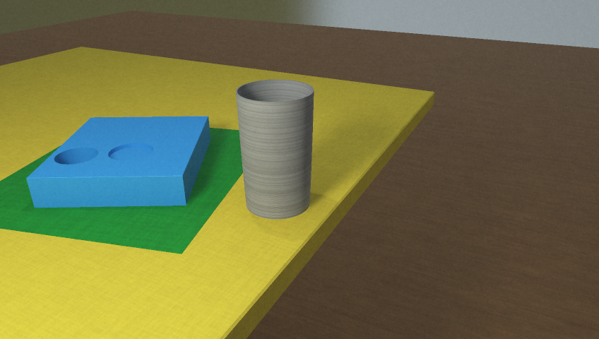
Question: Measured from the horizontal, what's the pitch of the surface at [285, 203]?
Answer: Around 88 degrees

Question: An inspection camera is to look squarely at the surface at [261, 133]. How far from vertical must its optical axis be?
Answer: Around 89 degrees

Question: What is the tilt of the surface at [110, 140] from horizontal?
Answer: Around 0 degrees

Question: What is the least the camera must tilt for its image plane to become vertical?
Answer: Around 26 degrees

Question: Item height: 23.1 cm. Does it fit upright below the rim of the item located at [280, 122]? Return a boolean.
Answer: False

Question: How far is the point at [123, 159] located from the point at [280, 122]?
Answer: Around 22.5 cm

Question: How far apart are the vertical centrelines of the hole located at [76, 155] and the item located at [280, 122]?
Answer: Around 24.7 cm

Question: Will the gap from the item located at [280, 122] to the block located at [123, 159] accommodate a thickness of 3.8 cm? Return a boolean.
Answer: True

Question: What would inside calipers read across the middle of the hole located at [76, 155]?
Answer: Around 4.9 cm

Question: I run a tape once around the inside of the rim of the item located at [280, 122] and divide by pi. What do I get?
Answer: Around 7.7 cm

